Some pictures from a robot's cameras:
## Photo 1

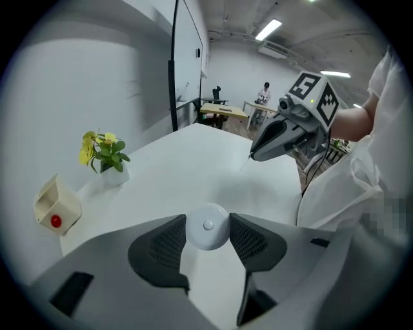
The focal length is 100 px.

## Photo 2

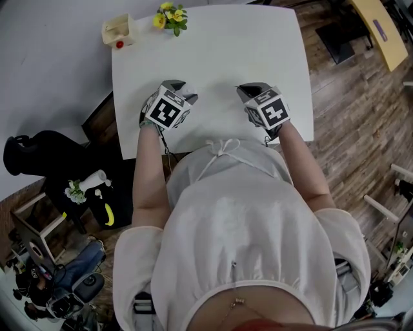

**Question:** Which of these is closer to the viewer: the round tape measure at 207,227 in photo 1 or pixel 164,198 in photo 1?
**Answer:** The round tape measure at 207,227 in photo 1.

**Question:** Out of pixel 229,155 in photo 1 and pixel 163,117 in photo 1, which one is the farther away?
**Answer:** Pixel 163,117 in photo 1 is the farther one.

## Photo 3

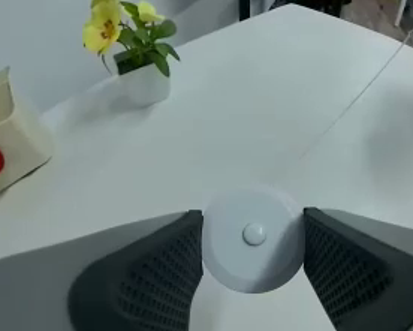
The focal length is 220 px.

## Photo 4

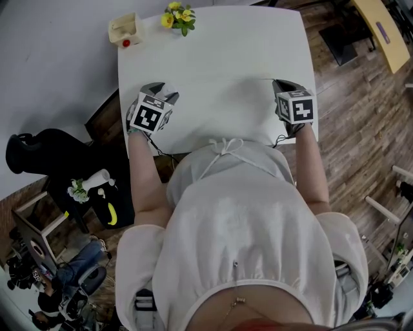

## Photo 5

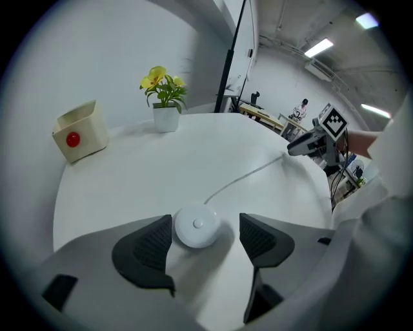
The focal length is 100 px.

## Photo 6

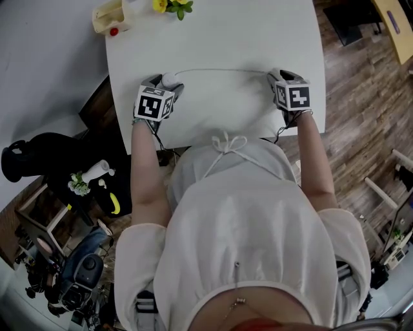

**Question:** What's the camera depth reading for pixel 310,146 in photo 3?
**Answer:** About 253mm from the camera.

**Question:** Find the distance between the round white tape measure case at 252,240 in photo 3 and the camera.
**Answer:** It's roughly 98mm from the lens.

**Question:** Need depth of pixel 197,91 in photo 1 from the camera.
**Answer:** The depth is 1230mm.

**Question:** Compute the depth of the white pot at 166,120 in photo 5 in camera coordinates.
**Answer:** 217mm, roughly.

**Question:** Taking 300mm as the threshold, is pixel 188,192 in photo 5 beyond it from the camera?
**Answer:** no

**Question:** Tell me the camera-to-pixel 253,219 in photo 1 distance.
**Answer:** The depth is 87mm.

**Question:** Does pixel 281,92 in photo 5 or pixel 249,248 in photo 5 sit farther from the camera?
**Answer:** It would be pixel 281,92 in photo 5.

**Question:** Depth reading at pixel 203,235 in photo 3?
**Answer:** Somewhere near 104mm.

